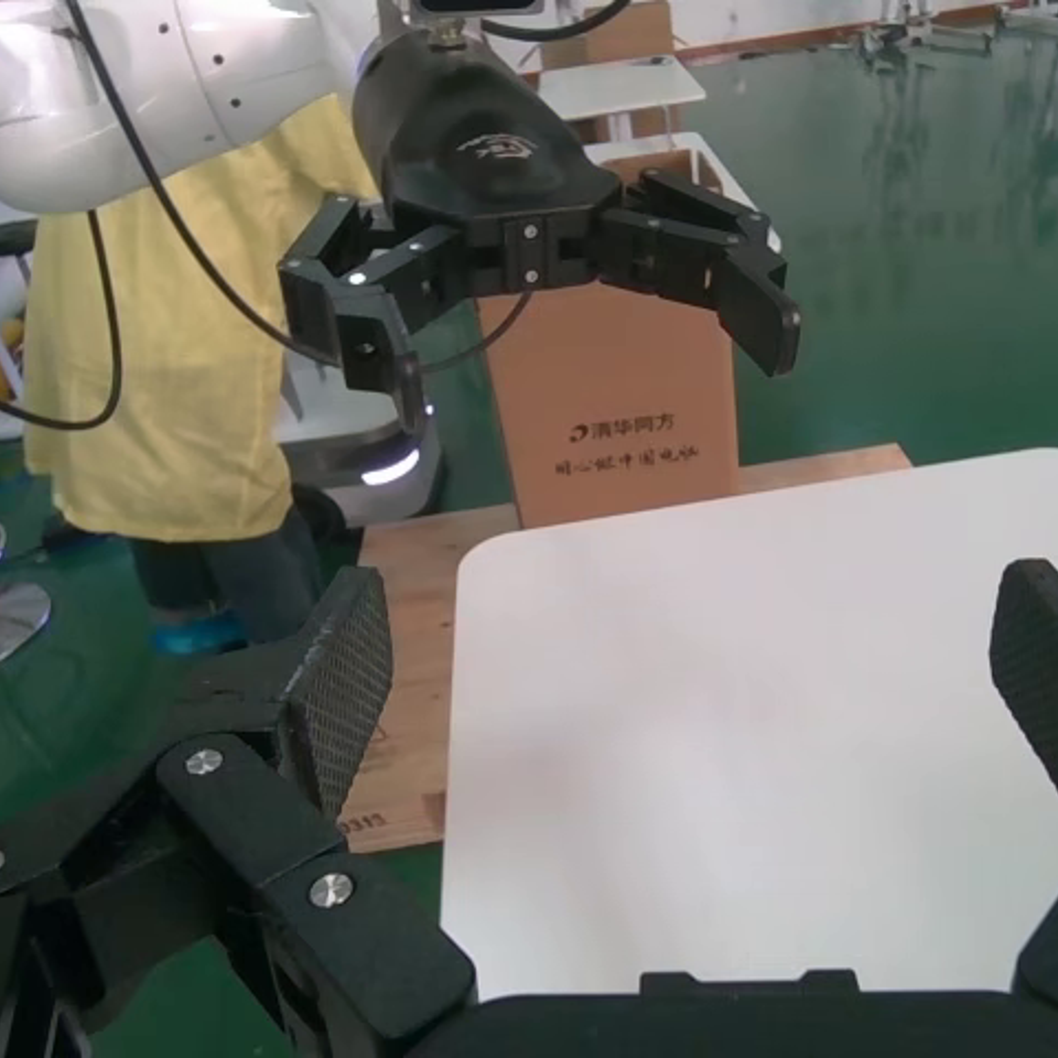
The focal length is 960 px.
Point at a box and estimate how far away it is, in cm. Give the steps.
Pixel: (609, 364)
Edge pixels: (499, 415), (732, 378)
Size in pixels = √((732 − 499)² + (415 − 378)²) = 236 px
Actual size ≈ 38.3 cm
Distance from the camera = focal length × actual size ÷ size in pixels = 960 × 38.3 ÷ 236 = 155.8 cm
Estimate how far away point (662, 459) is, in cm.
163.2
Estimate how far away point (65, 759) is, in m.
1.93
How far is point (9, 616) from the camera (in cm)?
228.7
